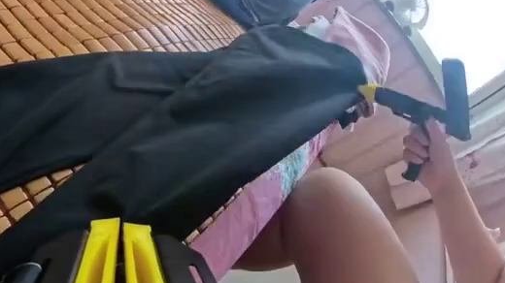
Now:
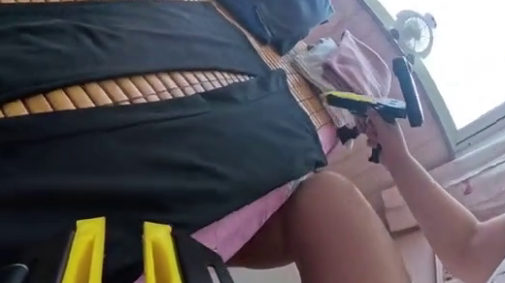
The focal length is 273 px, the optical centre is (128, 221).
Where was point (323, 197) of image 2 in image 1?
[325, 198]
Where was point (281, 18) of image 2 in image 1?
[267, 1]
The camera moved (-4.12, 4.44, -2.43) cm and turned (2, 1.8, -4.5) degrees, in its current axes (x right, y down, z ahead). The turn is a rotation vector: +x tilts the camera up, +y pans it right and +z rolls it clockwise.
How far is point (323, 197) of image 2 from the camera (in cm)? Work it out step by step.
Match in image 1: (325, 198)
Lens distortion: too large to triangulate
Depth ≈ 41.6 cm
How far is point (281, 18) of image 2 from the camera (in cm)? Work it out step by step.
Match in image 1: (267, 1)
Lens distortion: too large to triangulate
Depth ≈ 54.4 cm
